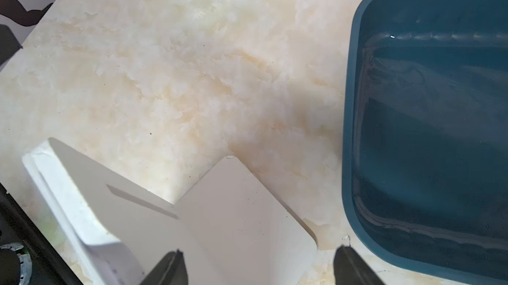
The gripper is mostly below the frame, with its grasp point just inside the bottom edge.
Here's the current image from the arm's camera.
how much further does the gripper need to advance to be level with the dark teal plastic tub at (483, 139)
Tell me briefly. About 6.6 inches.
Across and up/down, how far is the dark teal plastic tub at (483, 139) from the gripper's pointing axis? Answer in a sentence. Move the gripper 9.3 inches to the right and 1.7 inches down.
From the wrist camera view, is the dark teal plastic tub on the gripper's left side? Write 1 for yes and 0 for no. 0
